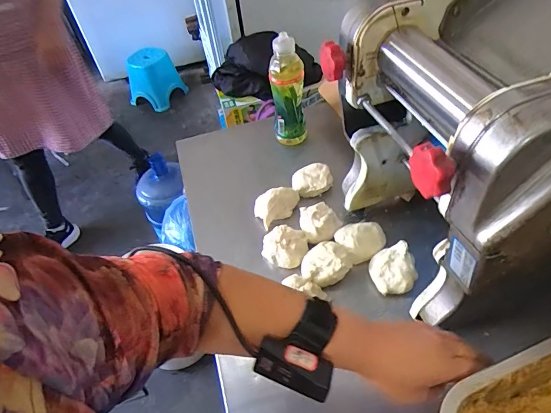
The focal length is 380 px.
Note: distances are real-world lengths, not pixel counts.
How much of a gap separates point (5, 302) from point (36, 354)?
31 millimetres

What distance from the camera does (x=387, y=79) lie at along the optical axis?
0.493 m

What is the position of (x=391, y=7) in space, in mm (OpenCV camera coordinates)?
(128, -219, 424)

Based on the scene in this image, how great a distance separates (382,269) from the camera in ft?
1.893

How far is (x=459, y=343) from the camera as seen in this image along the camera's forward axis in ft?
1.273

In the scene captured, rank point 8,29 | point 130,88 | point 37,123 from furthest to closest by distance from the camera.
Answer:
point 130,88 > point 37,123 > point 8,29

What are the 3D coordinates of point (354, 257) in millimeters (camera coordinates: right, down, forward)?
(126, 82, 610)

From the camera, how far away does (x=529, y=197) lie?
0.999ft

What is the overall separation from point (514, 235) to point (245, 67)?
1.006 m

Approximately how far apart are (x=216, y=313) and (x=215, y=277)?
34 millimetres

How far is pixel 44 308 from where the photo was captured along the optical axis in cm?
22.0

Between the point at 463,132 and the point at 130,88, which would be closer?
the point at 463,132

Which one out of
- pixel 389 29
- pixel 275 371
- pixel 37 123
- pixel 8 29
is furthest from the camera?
pixel 37 123

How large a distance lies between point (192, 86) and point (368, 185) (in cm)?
223.6

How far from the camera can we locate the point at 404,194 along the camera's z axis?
0.689 meters

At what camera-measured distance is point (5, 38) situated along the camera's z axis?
104.1cm

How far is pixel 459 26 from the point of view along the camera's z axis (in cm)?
46.3

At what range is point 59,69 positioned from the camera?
3.853ft

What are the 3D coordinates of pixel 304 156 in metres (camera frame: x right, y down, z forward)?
(0.062, -0.107, 0.813)

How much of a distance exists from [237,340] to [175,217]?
0.928 meters

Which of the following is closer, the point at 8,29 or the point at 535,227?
the point at 535,227

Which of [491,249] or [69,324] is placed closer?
[69,324]

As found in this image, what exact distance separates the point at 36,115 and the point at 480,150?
1.355 metres
